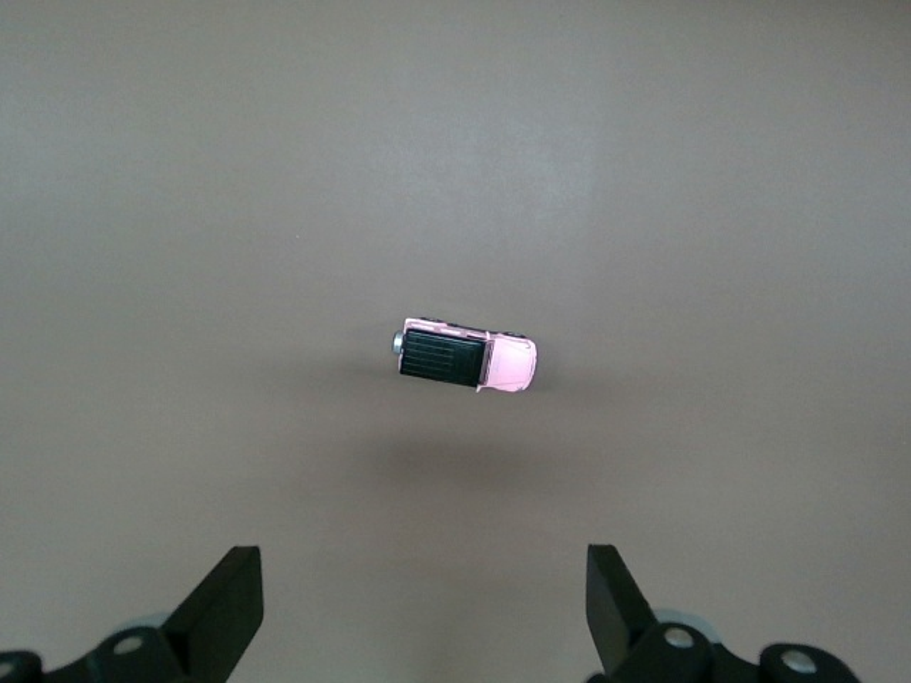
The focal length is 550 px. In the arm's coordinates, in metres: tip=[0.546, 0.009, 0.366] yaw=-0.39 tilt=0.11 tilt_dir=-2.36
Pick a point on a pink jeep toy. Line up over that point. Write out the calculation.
Pink jeep toy: pixel (444, 352)
Spot straight below the gripper: (463, 352)
Gap right in the picture ≈ -0.016 m
Gap up in the picture ≈ 0.001 m
Picture right, in the arm's axes = (cos(yaw), sin(yaw)) = (cos(-0.39), sin(-0.39)) = (0.925, -0.380)
Picture up, in the arm's axes = (-sin(yaw), cos(yaw)) = (0.380, 0.925)
Move = gap right · picture right + gap up · picture up = -0.016 · (0.925, -0.380) + 0.001 · (0.380, 0.925) = (-0.014, 0.007) m
New position = tip + move = (0.546, 0.009) + (-0.014, 0.007) = (0.532, 0.016) m
Distance to move = √((-0.014)² + 0.007²) = 0.016 m
Lined up already (within 0.02 m)? 0.016 < 0.02, so yes
